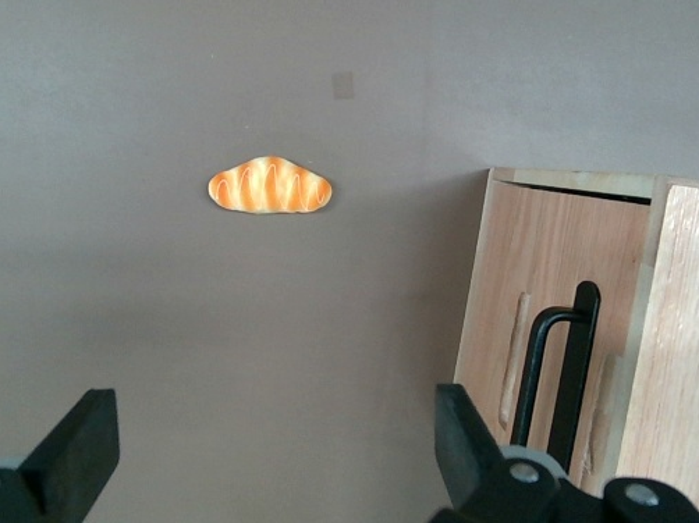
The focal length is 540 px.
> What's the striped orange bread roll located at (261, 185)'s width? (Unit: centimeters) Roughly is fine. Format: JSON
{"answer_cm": 6}
